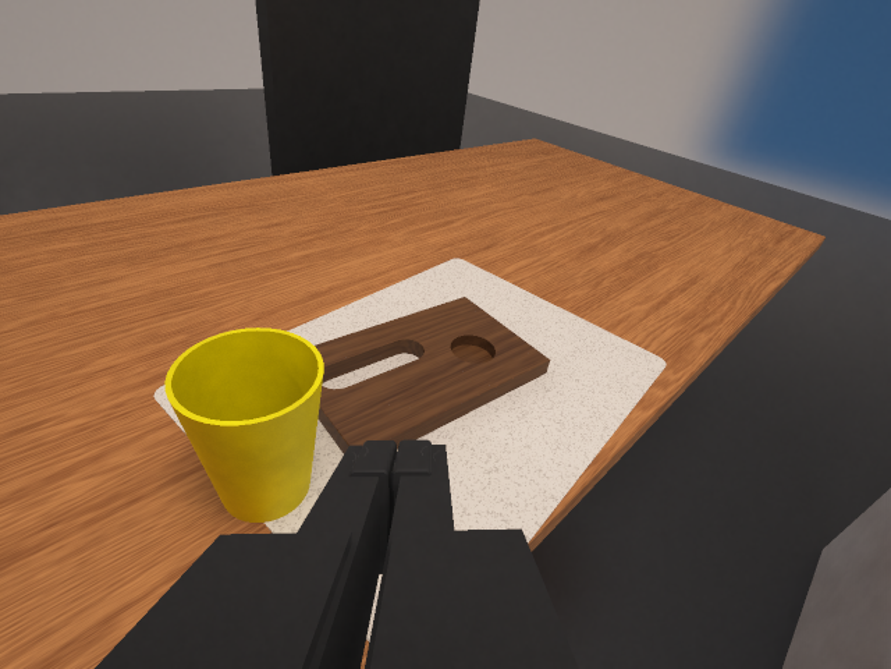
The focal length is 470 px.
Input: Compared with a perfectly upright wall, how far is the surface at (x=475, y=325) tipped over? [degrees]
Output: 90
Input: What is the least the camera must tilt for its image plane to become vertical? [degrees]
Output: 36
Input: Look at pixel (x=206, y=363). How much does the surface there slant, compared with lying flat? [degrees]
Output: 83
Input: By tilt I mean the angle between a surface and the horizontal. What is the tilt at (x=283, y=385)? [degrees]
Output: 83
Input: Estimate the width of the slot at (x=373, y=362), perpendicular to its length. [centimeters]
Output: 3.2
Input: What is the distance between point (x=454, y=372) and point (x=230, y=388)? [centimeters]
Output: 18.4
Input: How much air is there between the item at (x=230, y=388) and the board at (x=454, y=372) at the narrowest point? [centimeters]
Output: 2.5
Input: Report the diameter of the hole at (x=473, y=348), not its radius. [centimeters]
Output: 4.3
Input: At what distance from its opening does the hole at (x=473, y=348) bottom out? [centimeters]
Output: 1.2
